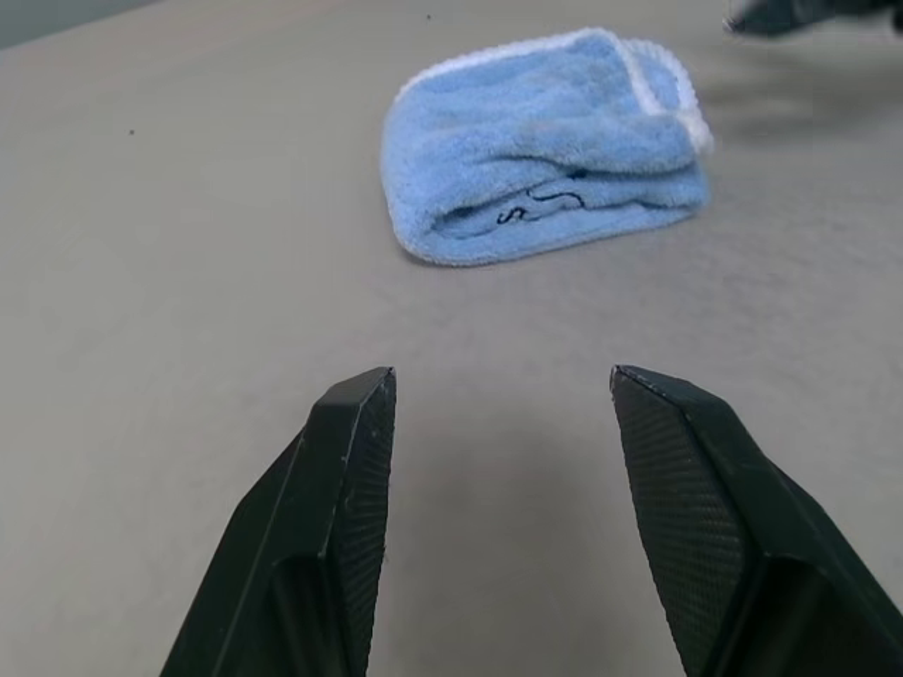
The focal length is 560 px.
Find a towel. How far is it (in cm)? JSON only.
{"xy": [542, 145], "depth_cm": 21.0}
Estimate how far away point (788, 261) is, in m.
0.220
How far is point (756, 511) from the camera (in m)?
0.062
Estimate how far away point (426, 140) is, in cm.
22.6
